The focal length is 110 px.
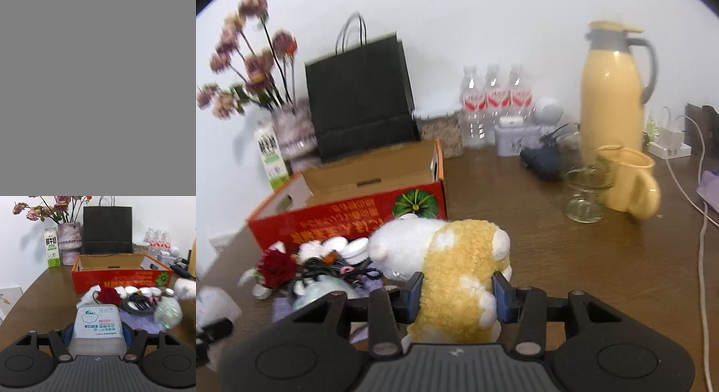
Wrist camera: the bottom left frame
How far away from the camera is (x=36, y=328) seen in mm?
221

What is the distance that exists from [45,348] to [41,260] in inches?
26.54

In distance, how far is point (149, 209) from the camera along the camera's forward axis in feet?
1.669

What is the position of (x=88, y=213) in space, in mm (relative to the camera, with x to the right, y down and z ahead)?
(-48, -407, 462)

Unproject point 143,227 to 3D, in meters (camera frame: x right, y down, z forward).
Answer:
(0.290, -0.425, 0.580)

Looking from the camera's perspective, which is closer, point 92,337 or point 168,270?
point 92,337

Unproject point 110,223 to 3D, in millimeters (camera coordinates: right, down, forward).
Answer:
(65, -359, 487)

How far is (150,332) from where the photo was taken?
19.4 cm

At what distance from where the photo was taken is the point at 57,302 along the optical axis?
30.4cm

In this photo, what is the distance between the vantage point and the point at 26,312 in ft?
0.869

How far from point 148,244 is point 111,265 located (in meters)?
0.259

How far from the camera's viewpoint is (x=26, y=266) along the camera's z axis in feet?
2.285

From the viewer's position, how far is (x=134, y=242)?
1.771ft

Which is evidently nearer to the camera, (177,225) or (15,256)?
(177,225)

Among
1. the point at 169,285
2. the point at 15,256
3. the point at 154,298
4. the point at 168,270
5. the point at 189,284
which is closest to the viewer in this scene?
the point at 189,284

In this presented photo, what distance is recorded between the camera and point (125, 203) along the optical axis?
1.634ft

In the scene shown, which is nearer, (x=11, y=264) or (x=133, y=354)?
(x=133, y=354)

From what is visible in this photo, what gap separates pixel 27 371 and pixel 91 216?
0.610 metres

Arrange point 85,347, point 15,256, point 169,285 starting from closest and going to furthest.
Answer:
point 85,347 < point 169,285 < point 15,256

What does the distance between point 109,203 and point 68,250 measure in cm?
38.5

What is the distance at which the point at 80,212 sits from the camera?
0.525 m

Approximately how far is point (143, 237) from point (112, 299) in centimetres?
58.4

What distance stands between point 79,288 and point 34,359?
29.0 centimetres
